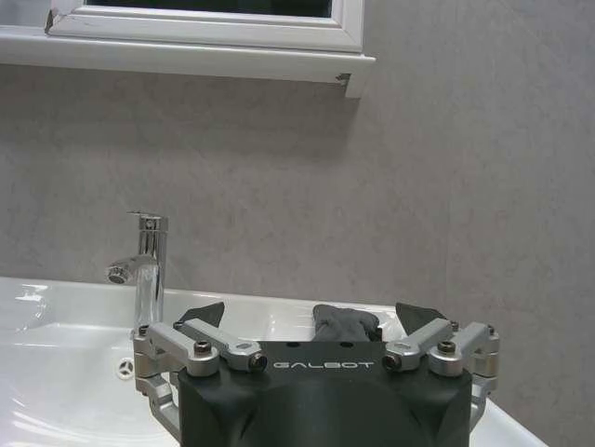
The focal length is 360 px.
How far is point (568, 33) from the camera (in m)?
0.637
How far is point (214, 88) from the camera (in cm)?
65.7
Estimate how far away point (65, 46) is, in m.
0.552
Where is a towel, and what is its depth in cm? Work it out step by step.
Location: (346, 323)
Endpoints: (313, 323), (378, 323)
Apparent span = 378 − 313 = 65 px
Actual span ≈ 10.1 cm
Depth = focal length × actual span / apparent span = 360 × 10.1 / 65 = 55.9 cm
